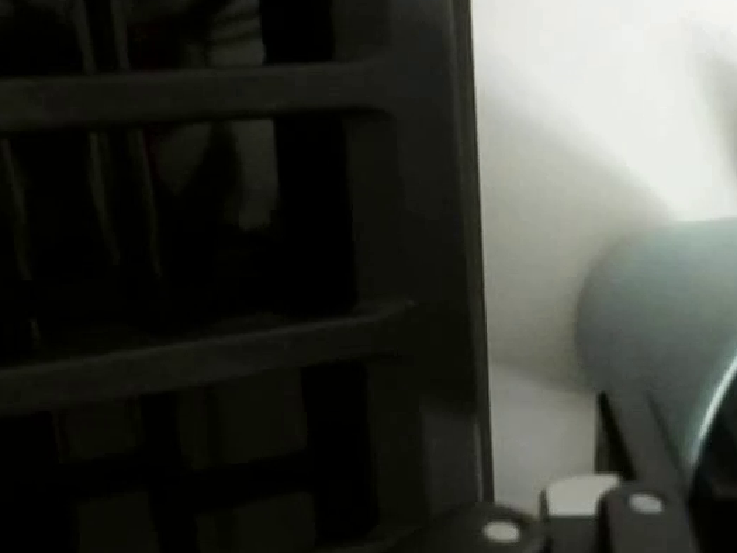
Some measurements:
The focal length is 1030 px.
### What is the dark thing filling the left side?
A black slatted frame or rack

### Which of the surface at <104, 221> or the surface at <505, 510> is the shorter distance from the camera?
surface at <505, 510>

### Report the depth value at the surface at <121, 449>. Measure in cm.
23.8

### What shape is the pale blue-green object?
Rounded, with a curved edge

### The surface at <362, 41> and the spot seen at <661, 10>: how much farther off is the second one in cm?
5.5

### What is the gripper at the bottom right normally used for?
Grasping and holding objects

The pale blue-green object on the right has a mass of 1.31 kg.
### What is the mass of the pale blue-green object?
The pale blue-green object has a mass of 1.31 kg.

